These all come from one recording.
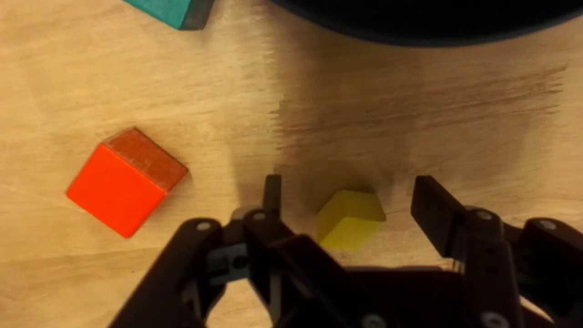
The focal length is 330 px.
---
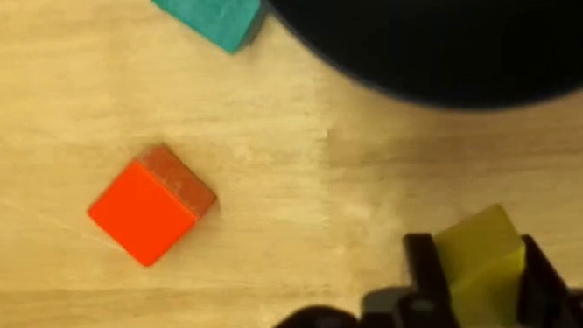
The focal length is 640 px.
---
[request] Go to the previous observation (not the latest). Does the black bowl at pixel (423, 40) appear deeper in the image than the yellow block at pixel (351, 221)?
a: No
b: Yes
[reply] a
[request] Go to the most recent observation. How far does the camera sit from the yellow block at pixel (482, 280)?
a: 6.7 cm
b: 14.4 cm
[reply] b
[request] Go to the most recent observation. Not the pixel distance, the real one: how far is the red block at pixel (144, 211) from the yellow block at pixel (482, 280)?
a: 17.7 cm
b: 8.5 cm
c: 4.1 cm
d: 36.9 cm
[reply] a
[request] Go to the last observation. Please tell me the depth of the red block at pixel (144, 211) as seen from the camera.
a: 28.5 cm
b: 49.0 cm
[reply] a
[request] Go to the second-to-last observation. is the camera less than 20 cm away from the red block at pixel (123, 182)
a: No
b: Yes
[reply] b
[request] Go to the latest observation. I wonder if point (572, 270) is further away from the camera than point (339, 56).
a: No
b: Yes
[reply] b
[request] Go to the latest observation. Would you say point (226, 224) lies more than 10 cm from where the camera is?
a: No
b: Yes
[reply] b
